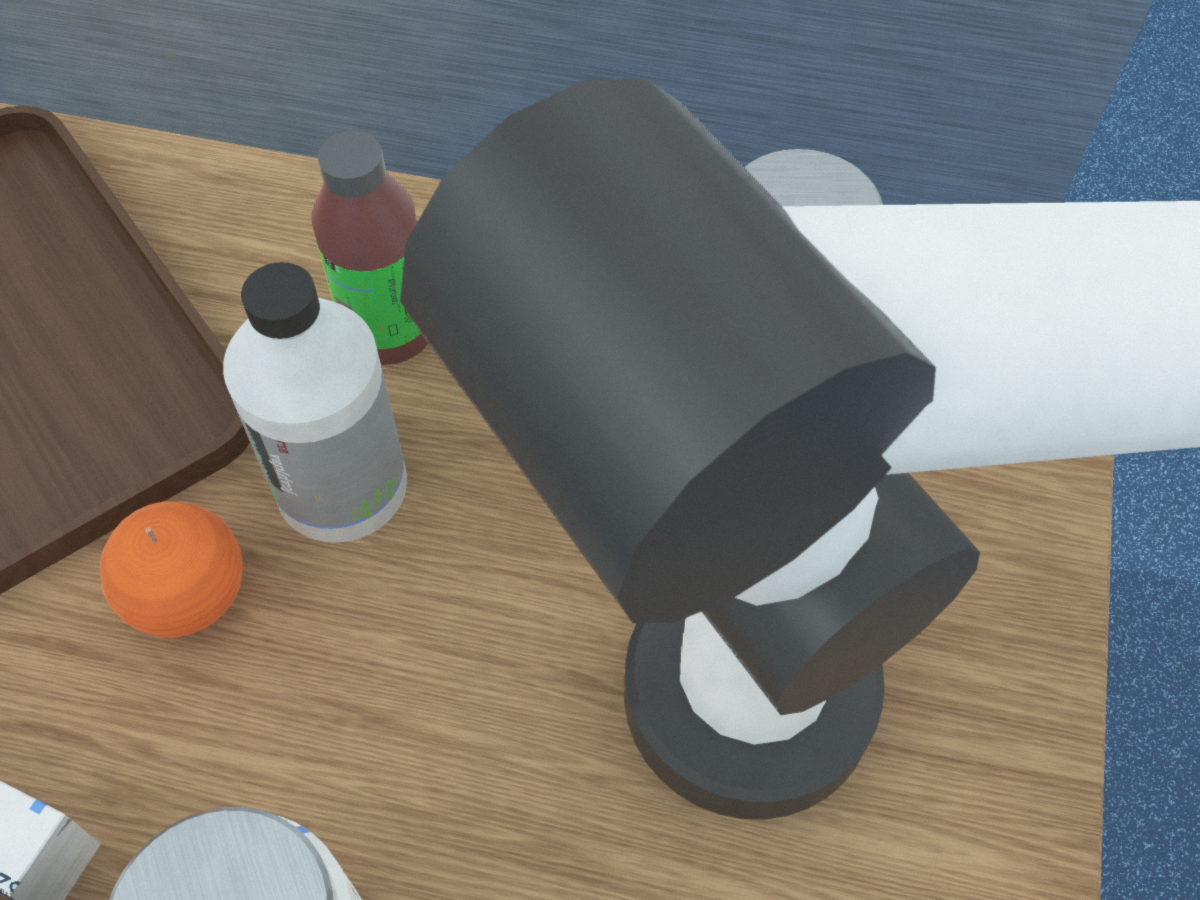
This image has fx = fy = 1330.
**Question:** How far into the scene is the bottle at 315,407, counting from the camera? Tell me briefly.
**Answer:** Roughly 0.570 metres.

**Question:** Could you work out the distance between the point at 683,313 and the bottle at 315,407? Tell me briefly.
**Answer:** roughly 0.329 metres

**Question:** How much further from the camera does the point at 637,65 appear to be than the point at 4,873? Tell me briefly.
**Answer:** My estimate is 0.459 metres.

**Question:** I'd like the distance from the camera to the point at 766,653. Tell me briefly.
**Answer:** About 0.442 metres.

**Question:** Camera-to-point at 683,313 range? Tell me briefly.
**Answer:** That's 0.272 metres.

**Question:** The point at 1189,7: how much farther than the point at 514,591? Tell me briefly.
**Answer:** 1.297 metres behind.

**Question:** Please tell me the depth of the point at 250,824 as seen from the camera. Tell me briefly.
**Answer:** Close to 0.472 metres.

